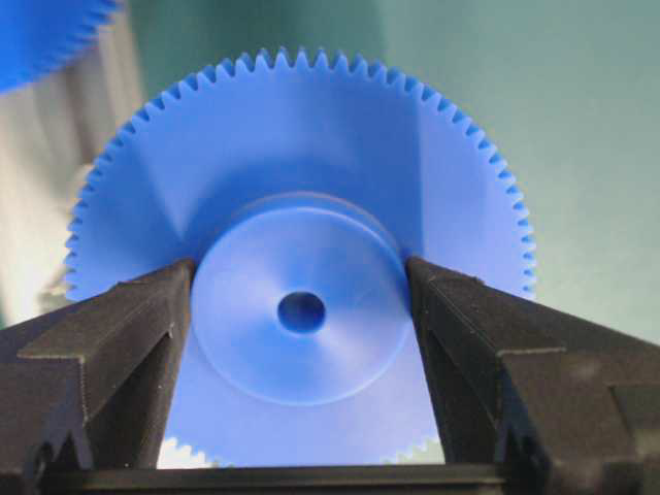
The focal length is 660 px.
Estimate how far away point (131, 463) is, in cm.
12.3
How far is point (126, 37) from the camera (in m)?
0.233
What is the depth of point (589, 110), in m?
0.253
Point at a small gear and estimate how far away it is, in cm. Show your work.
Pixel: (299, 299)
Endpoints: (187, 343), (482, 135)
Size in the image = √((482 - 187)² + (343 - 135)²) = 361 px
True size ≈ 8.7 cm
Depth = focal length · true size / size in the image = 660 · 8.7 / 361 = 15.9 cm
